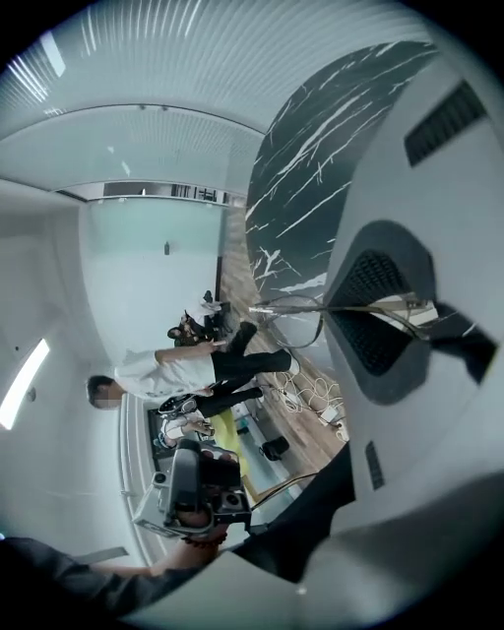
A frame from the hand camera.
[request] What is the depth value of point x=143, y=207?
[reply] about 167 centimeters
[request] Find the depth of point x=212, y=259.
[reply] about 259 centimeters
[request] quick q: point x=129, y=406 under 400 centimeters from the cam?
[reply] yes
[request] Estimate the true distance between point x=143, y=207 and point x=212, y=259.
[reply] about 145 centimeters
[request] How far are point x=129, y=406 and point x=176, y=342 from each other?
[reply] about 144 centimeters
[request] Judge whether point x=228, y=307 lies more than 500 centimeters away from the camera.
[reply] no
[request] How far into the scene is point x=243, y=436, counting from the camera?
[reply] about 216 centimeters
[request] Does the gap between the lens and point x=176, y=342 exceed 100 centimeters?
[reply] yes
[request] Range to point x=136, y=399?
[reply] about 210 centimeters
